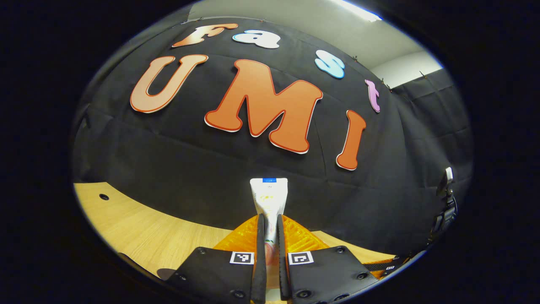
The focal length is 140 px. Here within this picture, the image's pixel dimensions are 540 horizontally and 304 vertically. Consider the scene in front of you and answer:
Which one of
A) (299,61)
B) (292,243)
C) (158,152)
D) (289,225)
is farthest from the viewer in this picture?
(299,61)

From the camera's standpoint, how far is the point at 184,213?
34.4 centimetres

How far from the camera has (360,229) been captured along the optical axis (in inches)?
22.34

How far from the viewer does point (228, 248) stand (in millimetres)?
69

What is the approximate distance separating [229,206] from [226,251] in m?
0.37

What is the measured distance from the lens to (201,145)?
0.37 m

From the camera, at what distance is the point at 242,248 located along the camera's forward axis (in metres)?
0.07

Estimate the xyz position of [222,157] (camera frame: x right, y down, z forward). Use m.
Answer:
(-0.144, 0.012, 0.387)

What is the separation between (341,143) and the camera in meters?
0.51

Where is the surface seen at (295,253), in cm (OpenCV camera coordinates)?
(1.7, 7.4, 6.3)

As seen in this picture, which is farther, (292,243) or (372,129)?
(372,129)

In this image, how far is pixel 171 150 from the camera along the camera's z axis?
336 mm

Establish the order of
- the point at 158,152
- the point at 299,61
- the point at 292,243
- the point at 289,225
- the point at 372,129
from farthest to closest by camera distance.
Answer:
the point at 372,129 > the point at 299,61 > the point at 158,152 > the point at 289,225 > the point at 292,243

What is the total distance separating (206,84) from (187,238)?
55.6 centimetres

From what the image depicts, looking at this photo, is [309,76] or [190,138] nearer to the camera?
[190,138]

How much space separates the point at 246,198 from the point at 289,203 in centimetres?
16.1

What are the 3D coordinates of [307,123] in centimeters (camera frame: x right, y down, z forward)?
(13.5, -12.3, 45.4)

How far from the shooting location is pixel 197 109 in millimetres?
351

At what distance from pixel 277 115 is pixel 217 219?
0.45 m

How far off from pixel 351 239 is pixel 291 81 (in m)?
1.02

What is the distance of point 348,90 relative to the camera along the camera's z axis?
0.51 m

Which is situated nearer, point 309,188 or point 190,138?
point 190,138

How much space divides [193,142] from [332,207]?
2.022ft
